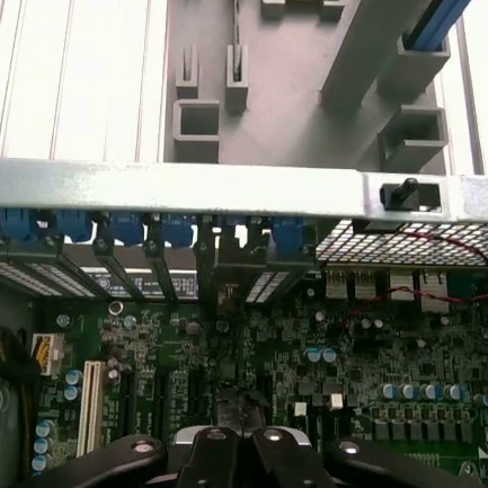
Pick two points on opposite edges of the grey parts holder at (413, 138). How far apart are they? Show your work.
Actual size: about 4.8 cm
Edge pixels: (378, 139), (446, 139)
Size in pixels = 446 - 378 = 68 px
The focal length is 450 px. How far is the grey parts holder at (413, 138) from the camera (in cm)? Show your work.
Depth = focal length * actual size / size in pixels = 450 * 4.8 / 68 = 31.8 cm
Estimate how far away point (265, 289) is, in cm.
22.9
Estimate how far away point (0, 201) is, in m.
0.137
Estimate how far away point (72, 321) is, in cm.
27.7
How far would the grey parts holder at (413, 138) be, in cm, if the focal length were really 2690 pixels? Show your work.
Depth = focal length * actual size / size in pixels = 2690 * 4.8 / 68 = 189.9 cm
